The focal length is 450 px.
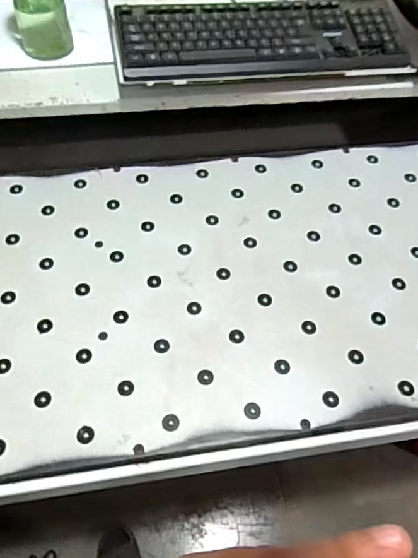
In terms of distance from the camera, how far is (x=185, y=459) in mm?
526

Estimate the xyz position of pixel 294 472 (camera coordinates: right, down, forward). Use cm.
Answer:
(26.8, 61.0, 140.0)

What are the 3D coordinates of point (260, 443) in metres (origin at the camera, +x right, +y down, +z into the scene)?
(0.061, 0.198, 0.534)

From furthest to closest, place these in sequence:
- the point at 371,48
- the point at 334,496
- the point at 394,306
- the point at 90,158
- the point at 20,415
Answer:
the point at 334,496 → the point at 90,158 → the point at 371,48 → the point at 394,306 → the point at 20,415

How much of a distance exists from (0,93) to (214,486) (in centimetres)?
124.5

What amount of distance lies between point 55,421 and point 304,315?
35.0cm

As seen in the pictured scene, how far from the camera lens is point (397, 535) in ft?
0.569

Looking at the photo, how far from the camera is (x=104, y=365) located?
56.8 cm

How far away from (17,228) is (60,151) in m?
0.513

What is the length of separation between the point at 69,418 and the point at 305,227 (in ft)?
1.439

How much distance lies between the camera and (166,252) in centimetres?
66.4

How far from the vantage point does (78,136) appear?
43.17 inches

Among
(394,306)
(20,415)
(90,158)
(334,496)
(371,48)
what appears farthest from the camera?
(334,496)

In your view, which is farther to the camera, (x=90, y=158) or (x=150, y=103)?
(x=90, y=158)

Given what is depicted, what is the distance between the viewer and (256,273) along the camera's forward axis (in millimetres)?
652

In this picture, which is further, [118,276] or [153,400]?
[118,276]

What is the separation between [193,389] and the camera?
554mm

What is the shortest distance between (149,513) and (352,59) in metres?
1.300

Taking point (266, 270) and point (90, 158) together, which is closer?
point (266, 270)

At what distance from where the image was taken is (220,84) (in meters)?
0.658

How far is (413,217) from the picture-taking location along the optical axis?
729 mm

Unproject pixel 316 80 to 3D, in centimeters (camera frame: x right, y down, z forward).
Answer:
(16.3, -30.2, 68.9)

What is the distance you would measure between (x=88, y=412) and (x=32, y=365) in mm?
99
